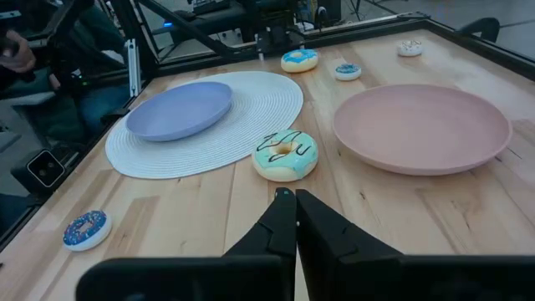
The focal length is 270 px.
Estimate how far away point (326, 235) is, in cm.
6.8
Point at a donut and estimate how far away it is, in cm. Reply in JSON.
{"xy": [285, 153], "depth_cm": 33.1}
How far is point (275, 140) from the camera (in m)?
0.341
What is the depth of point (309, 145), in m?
0.324
